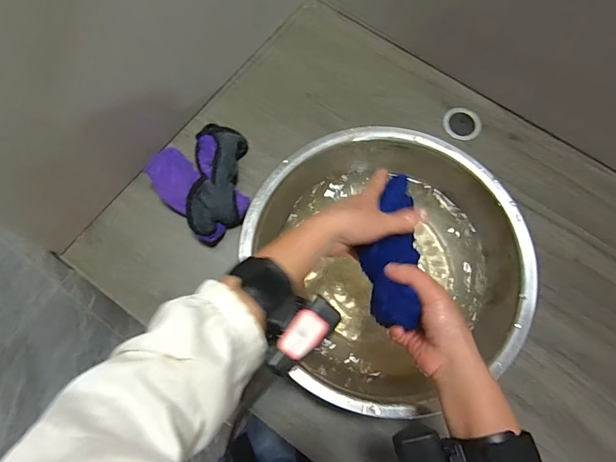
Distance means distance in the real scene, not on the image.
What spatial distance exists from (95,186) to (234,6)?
0.326 meters

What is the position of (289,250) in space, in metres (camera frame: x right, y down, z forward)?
(-0.015, 0.016, 0.322)

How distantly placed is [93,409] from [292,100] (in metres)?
0.516

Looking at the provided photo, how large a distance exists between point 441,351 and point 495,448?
0.243 ft

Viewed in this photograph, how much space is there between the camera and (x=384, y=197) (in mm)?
401

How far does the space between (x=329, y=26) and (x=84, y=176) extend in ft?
1.418

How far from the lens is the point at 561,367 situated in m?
0.503

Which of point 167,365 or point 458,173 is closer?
point 167,365

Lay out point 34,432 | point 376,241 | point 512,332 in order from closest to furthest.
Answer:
point 34,432
point 376,241
point 512,332

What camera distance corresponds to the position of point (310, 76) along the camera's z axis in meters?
0.625

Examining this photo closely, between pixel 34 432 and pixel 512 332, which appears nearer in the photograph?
pixel 34 432

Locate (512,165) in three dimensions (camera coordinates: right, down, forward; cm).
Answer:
(32.3, -10.3, 61.6)

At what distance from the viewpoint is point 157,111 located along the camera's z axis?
55.7cm

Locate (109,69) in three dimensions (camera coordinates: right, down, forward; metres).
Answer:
(-0.241, -0.196, 0.475)

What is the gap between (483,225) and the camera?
504mm

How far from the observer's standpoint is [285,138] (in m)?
0.608

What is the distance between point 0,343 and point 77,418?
1.316 metres

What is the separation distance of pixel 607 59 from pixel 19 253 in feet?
5.132

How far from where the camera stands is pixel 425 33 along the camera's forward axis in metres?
0.618

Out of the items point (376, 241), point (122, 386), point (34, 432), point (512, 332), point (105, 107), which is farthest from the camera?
point (105, 107)

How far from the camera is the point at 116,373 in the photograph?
0.786 ft

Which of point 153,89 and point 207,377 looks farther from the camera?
point 153,89

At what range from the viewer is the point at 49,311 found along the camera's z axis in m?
1.223
